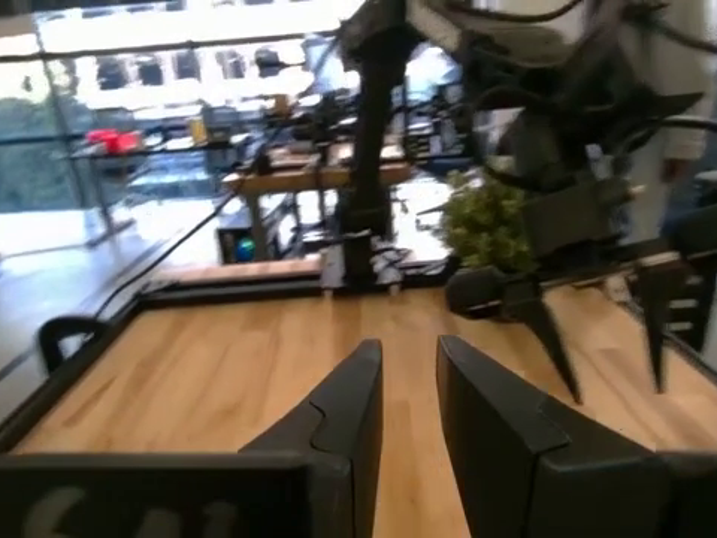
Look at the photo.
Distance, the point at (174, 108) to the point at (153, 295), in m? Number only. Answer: 4.225
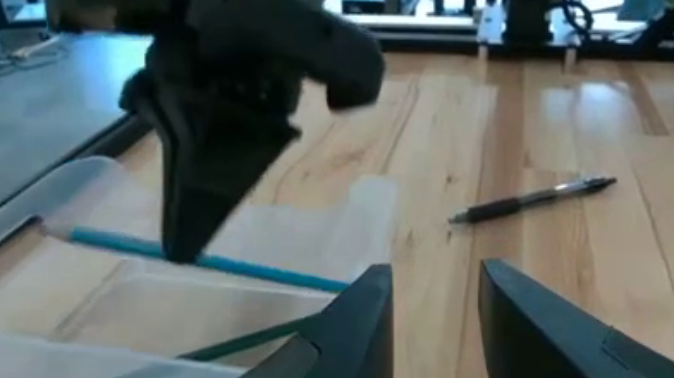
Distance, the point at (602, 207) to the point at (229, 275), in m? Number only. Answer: 0.270
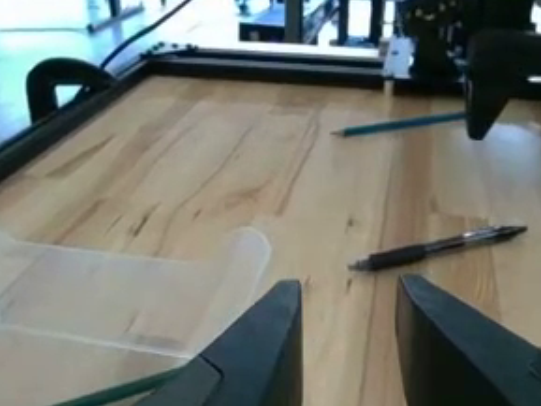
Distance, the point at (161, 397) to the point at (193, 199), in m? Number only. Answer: 0.433
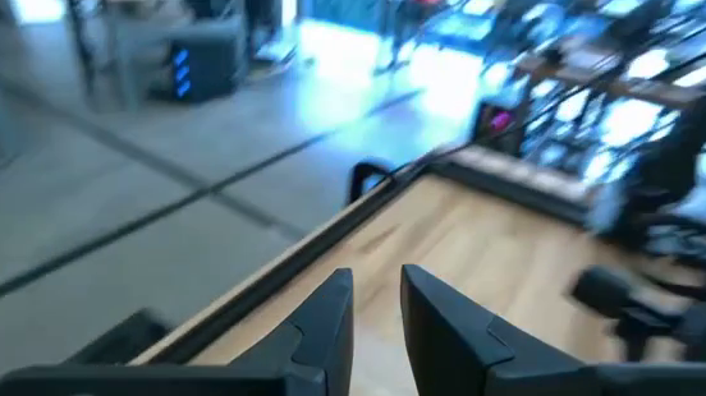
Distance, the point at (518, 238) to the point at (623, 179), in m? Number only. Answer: 0.195
